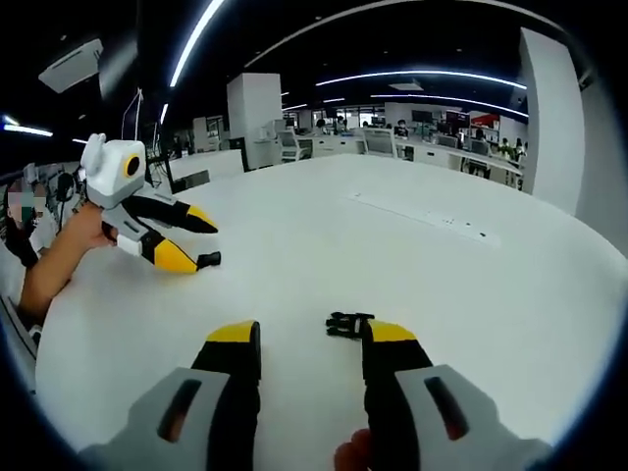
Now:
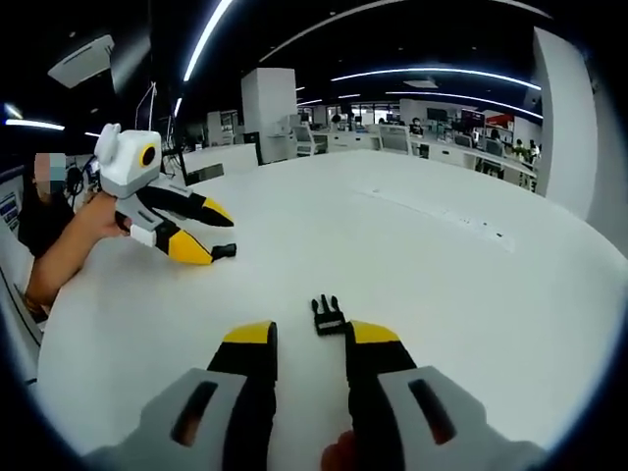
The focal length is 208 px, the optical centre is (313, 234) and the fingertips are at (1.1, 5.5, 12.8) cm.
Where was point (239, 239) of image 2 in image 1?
[224, 246]
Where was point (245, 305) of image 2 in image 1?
[231, 310]
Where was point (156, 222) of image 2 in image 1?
[141, 232]
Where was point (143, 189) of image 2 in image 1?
[129, 199]
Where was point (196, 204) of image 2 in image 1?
[181, 212]
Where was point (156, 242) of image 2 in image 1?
[142, 252]
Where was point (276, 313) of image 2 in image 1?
[260, 316]
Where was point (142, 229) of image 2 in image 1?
[128, 239]
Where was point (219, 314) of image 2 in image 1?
[206, 319]
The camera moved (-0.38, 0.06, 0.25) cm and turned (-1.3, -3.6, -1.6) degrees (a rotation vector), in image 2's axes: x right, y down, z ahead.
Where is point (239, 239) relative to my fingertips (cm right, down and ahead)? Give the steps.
In image 1: (224, 246)
Lens distortion: small
Without the rotation = (224, 246) rotated by (1.3, 3.6, 1.6) degrees = (239, 239)
Parallax in x = 239 − 239 = 0 px, too small to triangulate
Depth by eye ≈ 24.3 cm
Right of the camera ≈ -9.0 cm
Down from the camera ≈ 0.7 cm
Offset = (right, down, depth) − fingertips = (-9.0, 0.7, 24.3) − (1.1, 5.5, 12.8) = (-10.1, -4.8, 11.5) cm
Between the fingers? no
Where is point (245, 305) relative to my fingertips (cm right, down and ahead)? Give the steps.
In image 1: (231, 310)
Lens distortion: small
Without the rotation = (231, 310) rotated by (1.3, 3.6, 1.6) degrees = (244, 301)
Parallax in y = 301 − 305 = -4 px, too small to triangulate
Depth by eye ≈ 15.2 cm
Right of the camera ≈ -5.4 cm
Down from the camera ≈ 5.7 cm
Offset = (right, down, depth) − fingertips = (-5.4, 5.7, 15.2) − (1.1, 5.5, 12.8) = (-6.5, 0.2, 2.4) cm
Between the fingers? no
